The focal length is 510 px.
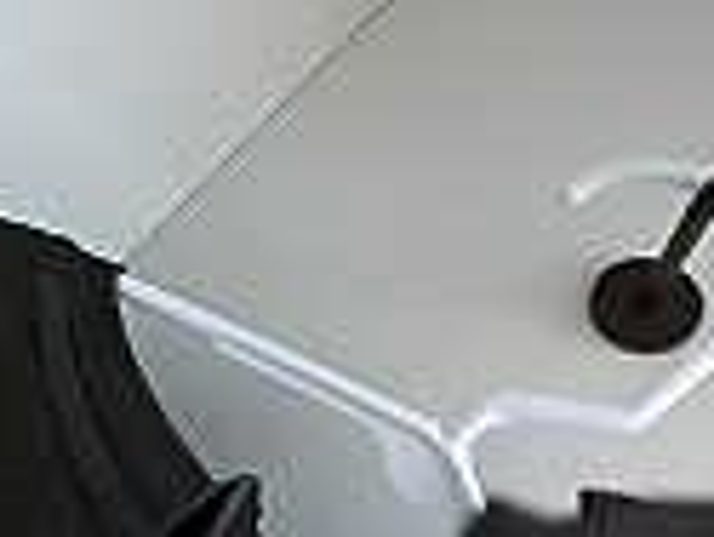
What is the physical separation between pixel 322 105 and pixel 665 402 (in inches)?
11.78

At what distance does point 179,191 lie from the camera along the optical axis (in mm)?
398

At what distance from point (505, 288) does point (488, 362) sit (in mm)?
46

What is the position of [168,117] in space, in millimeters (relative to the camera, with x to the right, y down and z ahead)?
(-136, -109, 363)

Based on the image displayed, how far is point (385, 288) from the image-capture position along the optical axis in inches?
12.92

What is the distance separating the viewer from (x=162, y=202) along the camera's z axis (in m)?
0.393

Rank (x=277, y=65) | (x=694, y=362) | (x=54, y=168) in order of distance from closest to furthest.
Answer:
(x=694, y=362), (x=54, y=168), (x=277, y=65)

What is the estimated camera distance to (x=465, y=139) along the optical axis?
0.355 meters

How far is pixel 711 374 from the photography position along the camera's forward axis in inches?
10.38

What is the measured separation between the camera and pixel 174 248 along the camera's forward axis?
0.390 meters

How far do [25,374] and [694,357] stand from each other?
309 millimetres

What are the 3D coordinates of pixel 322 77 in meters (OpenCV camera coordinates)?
(-0.028, -0.154, 0.415)

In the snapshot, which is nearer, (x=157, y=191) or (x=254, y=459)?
(x=254, y=459)

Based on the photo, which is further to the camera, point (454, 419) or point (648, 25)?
point (648, 25)

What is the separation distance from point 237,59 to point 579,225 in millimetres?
262

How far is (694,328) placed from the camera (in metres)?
0.268

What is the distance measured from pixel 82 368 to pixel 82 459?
3.5cm

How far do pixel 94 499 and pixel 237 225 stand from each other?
0.236m

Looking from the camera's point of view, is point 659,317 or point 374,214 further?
point 374,214

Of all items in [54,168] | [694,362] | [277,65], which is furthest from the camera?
[277,65]

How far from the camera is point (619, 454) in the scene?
26.0 cm

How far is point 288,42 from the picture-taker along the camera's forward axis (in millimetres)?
397

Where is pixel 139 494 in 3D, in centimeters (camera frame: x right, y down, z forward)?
(-7.8, 8.1, 17.6)
